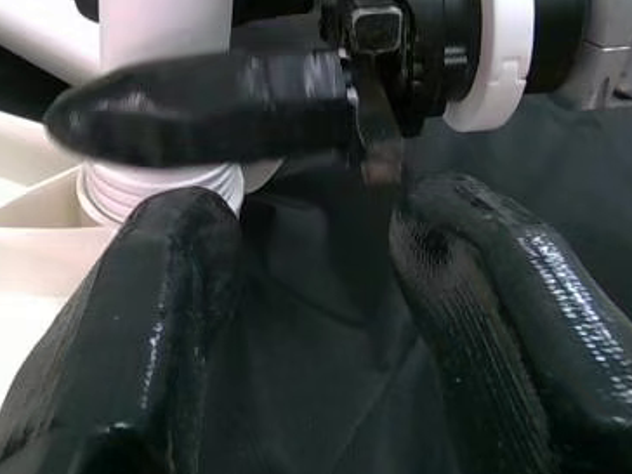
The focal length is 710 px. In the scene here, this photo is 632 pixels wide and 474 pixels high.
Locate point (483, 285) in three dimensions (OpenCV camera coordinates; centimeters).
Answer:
(1.7, 0.5, 7.5)

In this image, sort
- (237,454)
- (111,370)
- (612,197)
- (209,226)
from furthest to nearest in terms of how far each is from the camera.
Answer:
1. (612,197)
2. (237,454)
3. (209,226)
4. (111,370)

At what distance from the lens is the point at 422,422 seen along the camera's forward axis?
247mm

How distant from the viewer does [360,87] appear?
16.0 centimetres

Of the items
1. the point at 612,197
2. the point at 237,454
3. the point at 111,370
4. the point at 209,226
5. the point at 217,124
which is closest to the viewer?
the point at 111,370

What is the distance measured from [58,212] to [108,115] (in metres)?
0.07

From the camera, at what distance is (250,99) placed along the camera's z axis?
15.6cm

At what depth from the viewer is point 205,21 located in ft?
0.54

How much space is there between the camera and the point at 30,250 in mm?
205

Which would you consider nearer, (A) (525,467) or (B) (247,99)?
(A) (525,467)

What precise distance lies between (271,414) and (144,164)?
106 millimetres

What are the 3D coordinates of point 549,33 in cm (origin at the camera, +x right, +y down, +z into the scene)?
(6.0, -5.3, 18.3)

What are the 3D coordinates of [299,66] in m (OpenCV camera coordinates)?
(-0.004, -0.039, 0.158)

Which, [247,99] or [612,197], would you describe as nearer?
[247,99]

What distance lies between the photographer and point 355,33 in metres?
0.16

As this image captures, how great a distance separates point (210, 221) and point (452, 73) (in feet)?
0.35

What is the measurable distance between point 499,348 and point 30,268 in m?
0.17

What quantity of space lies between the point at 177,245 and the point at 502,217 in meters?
0.04

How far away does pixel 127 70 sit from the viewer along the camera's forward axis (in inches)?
6.26

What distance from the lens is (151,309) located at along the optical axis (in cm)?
6.6

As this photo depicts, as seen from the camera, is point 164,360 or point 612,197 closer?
point 164,360

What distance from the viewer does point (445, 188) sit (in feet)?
0.30

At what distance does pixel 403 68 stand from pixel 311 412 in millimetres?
120
